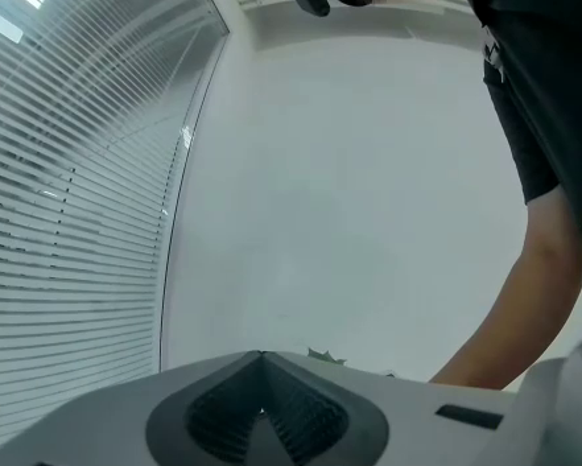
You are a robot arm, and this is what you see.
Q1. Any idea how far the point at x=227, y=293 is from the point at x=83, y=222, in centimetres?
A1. approximately 46.9 centimetres

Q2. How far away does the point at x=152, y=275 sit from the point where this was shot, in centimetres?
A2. approximately 51.2 centimetres

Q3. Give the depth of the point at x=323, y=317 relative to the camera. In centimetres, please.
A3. approximately 61.7 centimetres

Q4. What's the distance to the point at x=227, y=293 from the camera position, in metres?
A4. approximately 0.628 metres

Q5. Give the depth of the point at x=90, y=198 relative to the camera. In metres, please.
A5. approximately 0.328 metres

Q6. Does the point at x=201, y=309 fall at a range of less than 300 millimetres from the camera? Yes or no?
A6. no

